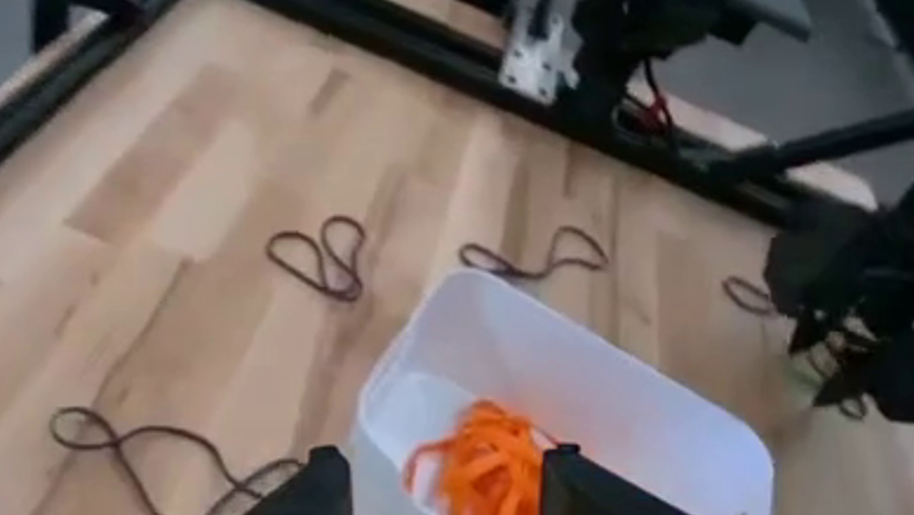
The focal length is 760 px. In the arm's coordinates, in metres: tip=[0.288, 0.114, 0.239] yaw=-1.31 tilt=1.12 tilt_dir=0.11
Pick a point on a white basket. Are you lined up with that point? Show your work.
White basket: pixel (485, 344)
Going straight down, the gripper lands: below the picture
Error right in the picture ≈ 0.109 m
Error up in the picture ≈ 0.235 m
Picture right, in the arm's axes = (cos(yaw), sin(yaw)) = (cos(-1.31), sin(-1.31)) = (0.258, -0.966)
Picture up, in the arm's axes = (-sin(yaw), cos(yaw)) = (0.966, 0.258)
Move = error right * picture right + error up * picture up = 0.109 * (0.258, -0.966) + 0.235 * (0.966, 0.258) = (0.255, -0.045) m
New position = tip + move = (0.288, 0.114) + (0.255, -0.045) = (0.543, 0.069) m
Distance to move = sqrt(0.255^2 + (-0.045)^2) = 0.259 m
Lined up (within 0.02 m)? 0.259 >= 0.02, so no
